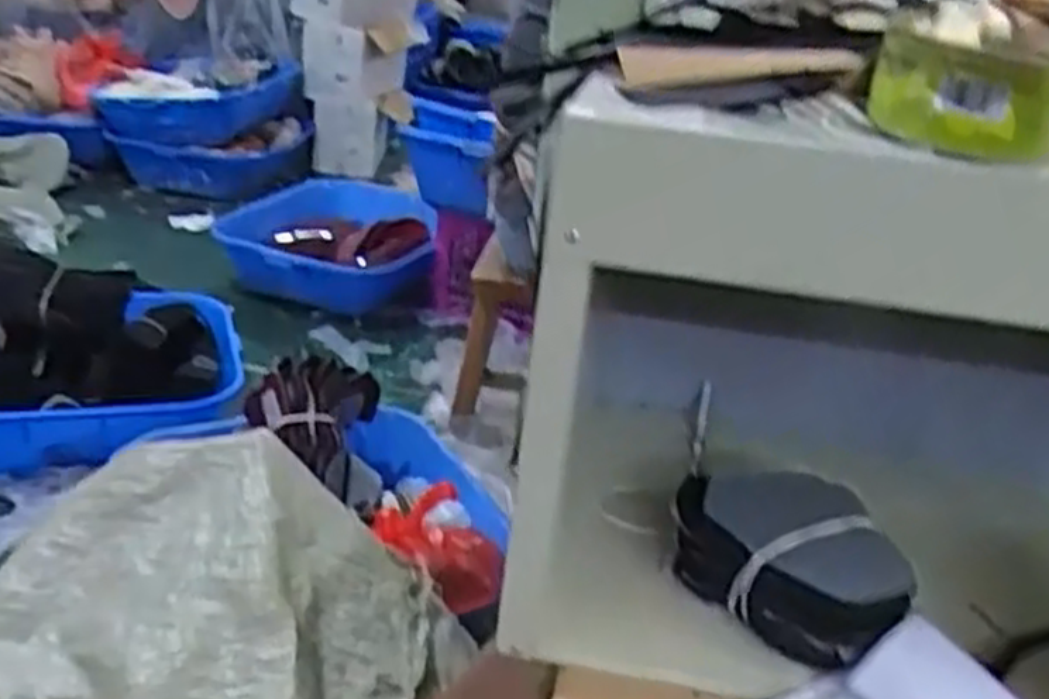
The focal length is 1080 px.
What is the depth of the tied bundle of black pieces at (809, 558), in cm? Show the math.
Endpoints: (673, 570), (913, 570)
Actual size ≈ 12.8 cm
Size in the image = 913 − 673 = 240 px
Distance = focal length × actual size / size in the image = 1080 × 12.8 / 240 = 57.6 cm
